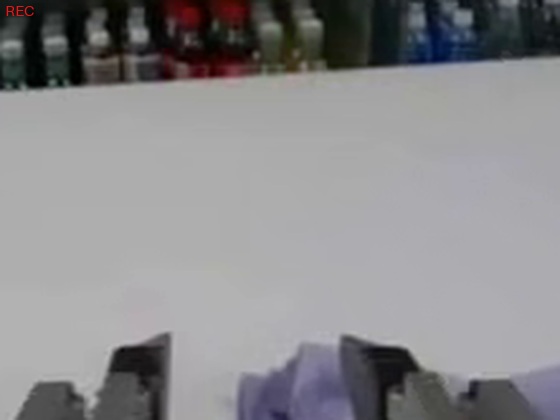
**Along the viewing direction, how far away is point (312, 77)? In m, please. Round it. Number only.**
0.61

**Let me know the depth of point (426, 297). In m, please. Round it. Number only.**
0.39

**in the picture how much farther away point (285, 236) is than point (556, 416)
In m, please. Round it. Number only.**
0.11

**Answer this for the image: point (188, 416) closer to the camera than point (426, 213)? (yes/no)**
Yes

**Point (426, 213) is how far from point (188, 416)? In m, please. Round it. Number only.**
0.19

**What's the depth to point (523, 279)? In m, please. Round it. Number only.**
0.41

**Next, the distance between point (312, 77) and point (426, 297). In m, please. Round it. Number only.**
0.26

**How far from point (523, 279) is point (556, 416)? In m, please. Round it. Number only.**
0.09

